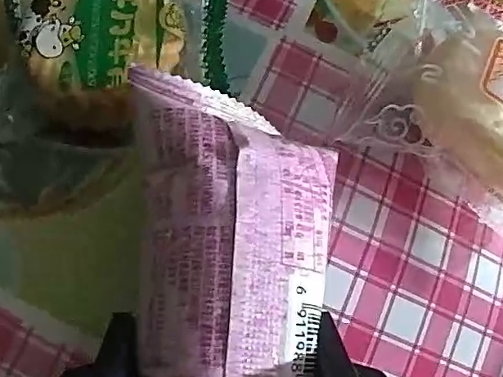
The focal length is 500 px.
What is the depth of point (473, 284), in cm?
15.5
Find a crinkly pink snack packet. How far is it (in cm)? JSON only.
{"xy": [240, 202], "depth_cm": 10.5}
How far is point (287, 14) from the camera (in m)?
0.176
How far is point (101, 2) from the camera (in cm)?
14.4
